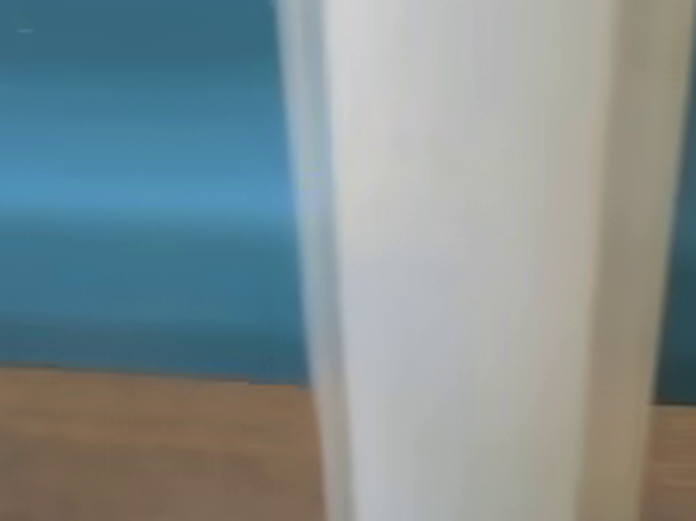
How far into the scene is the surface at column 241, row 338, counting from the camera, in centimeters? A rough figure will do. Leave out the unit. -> 10
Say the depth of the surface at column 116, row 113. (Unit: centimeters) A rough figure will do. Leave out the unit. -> 10
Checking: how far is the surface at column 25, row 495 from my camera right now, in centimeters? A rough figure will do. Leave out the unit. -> 36
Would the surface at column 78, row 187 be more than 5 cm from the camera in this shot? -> Yes.
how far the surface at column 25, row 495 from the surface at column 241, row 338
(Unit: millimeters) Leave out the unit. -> 291
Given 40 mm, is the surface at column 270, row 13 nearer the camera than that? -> No.
